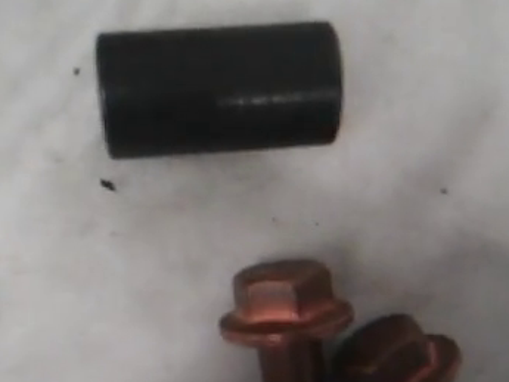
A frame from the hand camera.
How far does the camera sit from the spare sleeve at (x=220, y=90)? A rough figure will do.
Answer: 0.10 metres.
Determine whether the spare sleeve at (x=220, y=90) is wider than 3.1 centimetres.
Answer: No.
